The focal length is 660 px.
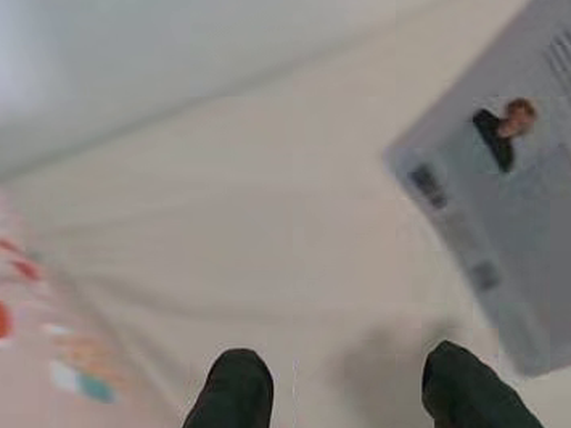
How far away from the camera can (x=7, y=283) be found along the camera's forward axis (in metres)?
0.426

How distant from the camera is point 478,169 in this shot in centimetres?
33.7

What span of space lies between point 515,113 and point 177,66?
0.666m

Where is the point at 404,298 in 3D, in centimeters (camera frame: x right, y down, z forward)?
(9.0, 6.4, 49.5)

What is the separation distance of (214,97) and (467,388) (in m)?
0.876

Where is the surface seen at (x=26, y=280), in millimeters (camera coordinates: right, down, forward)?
(-174, 45, 444)

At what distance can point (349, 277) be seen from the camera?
53.1cm

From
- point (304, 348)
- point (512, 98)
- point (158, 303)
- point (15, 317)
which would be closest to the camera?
point (512, 98)

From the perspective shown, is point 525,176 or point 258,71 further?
point 258,71

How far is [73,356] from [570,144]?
0.937 ft

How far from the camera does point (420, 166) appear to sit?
0.372 meters

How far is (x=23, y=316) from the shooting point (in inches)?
15.73

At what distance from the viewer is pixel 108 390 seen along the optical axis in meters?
0.359

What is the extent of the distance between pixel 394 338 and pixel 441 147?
161mm

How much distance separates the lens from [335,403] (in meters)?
0.416

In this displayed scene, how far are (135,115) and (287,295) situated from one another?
1.539 feet

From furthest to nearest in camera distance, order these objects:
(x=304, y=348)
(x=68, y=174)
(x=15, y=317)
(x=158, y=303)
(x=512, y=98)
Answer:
(x=68, y=174)
(x=158, y=303)
(x=304, y=348)
(x=15, y=317)
(x=512, y=98)

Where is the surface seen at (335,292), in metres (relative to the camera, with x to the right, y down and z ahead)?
(0.040, 0.062, 0.519)

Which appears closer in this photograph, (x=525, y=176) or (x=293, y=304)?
(x=525, y=176)

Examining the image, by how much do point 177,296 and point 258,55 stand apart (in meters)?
0.491

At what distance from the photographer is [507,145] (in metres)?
0.317

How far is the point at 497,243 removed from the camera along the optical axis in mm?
342
